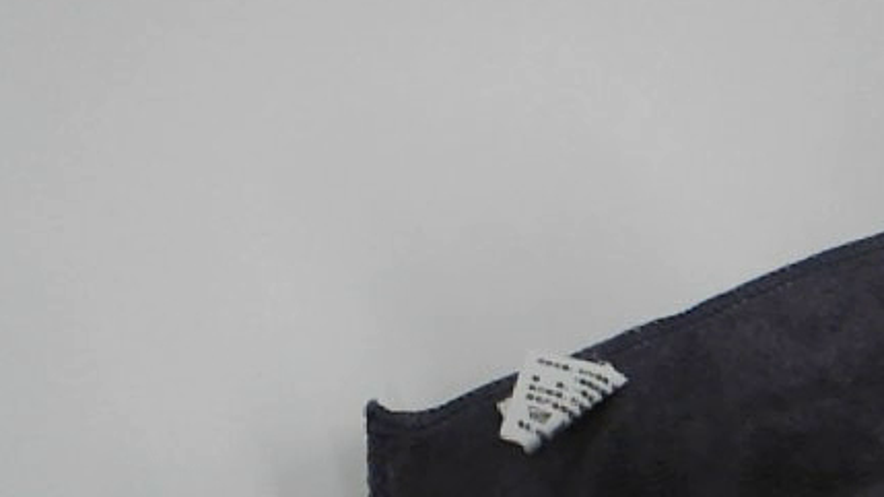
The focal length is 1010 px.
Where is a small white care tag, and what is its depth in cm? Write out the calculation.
Pixel: (559, 386)
Endpoints: (501, 425), (587, 361)
Size in the image = √((587 − 501)² + (425 − 361)²) = 107 px
True size ≈ 2.3 cm
Depth = focal length × true size / size in the image = 1010 × 2.3 / 107 = 21.7 cm
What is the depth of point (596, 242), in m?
0.247
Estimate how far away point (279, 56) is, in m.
0.298
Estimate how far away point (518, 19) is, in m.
0.298
